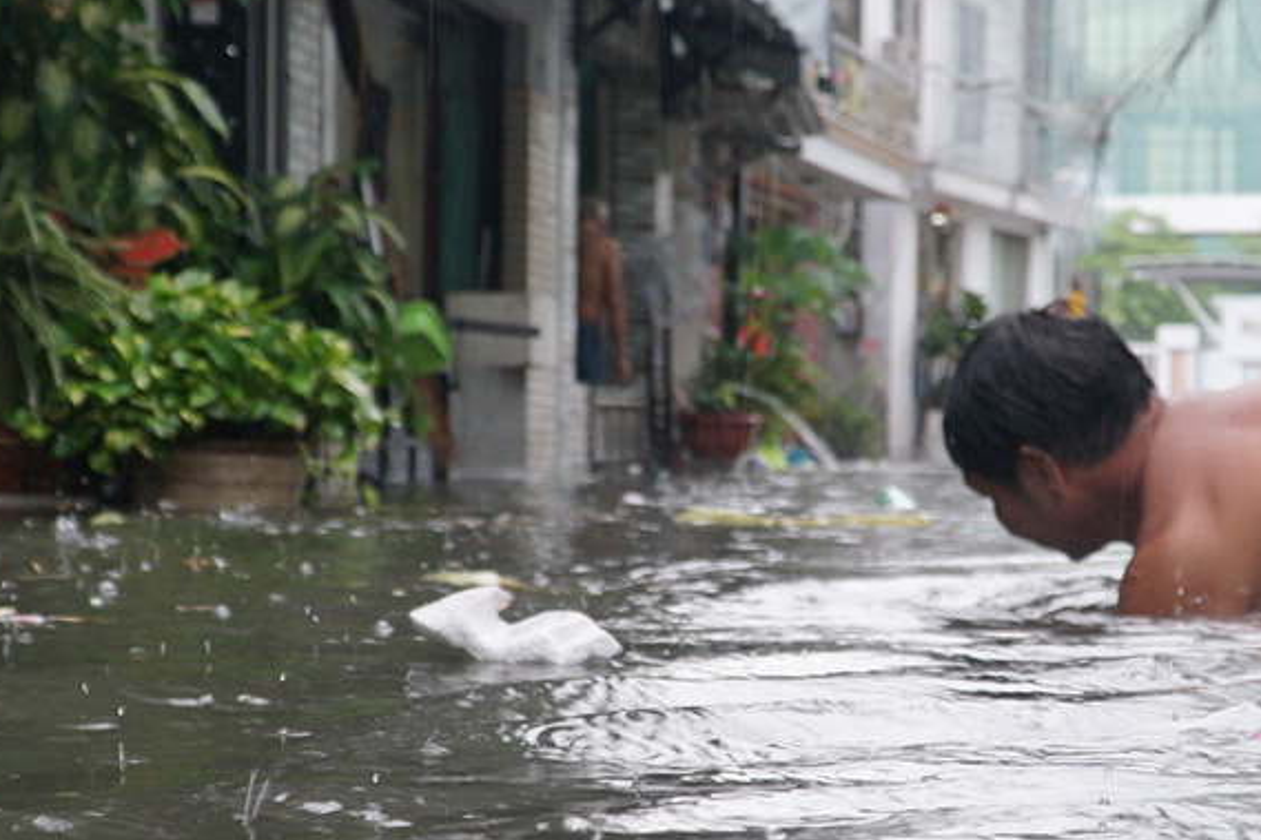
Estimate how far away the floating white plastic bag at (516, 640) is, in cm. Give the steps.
Edges: (437, 600), (607, 658)
Actual size ~ 26.2 cm
Size in the image = sqrt((607 - 437)**2 + (658 - 600)**2) = 180 px
Focal length ~ 2350 px
Distance from the camera = focal length * actual size / size in the image = 2350 * 26.2 / 180 = 342.1 cm
